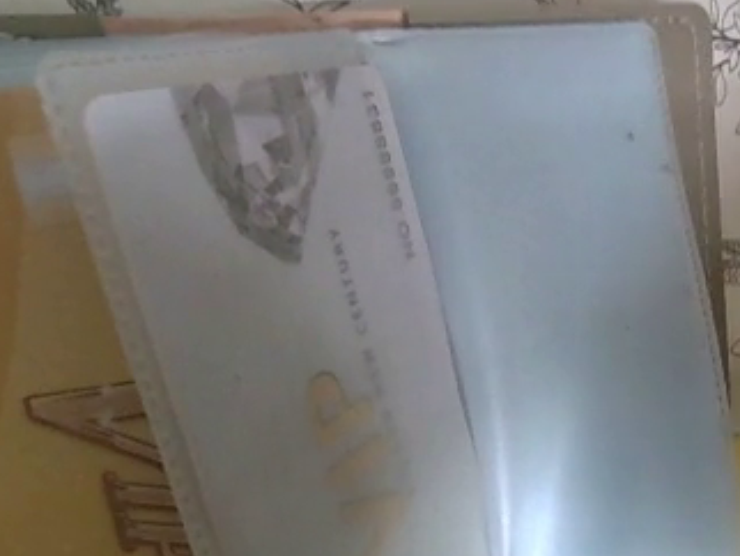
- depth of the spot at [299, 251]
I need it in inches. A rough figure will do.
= 4
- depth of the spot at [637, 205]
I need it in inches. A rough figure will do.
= 6
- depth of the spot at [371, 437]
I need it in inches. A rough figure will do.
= 5
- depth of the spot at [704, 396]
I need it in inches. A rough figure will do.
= 6
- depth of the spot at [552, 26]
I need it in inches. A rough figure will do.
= 6
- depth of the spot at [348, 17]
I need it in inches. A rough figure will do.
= 5
